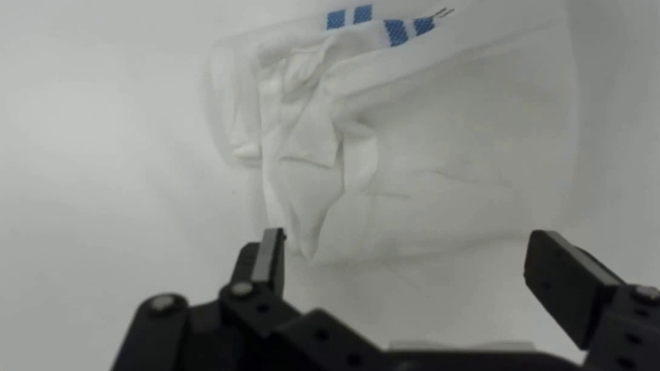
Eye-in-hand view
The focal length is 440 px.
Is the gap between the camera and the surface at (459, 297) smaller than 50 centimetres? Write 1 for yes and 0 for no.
1
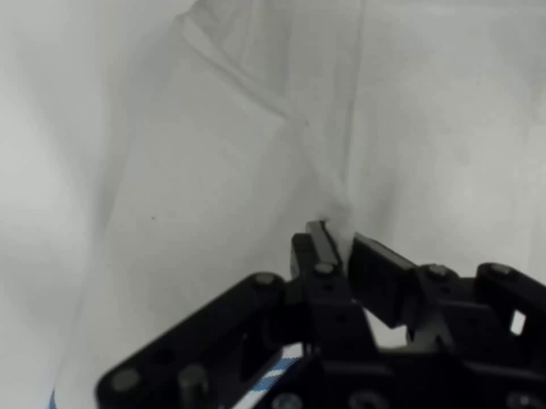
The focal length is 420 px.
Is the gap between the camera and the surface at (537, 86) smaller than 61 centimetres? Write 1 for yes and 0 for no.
1
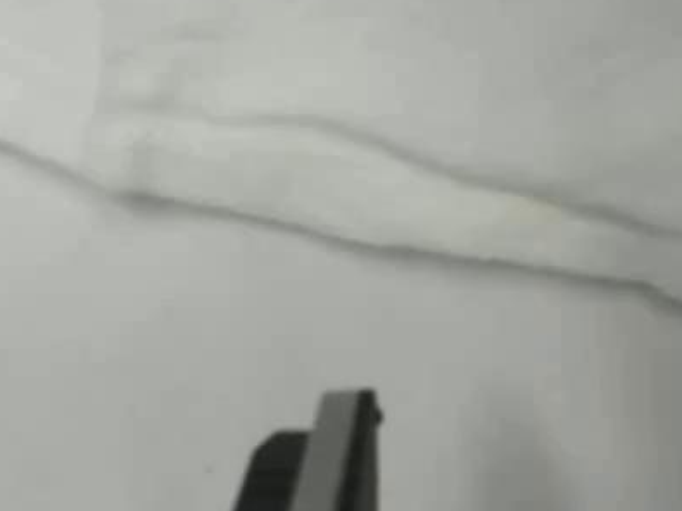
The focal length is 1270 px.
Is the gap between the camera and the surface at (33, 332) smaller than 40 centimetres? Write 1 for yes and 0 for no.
1
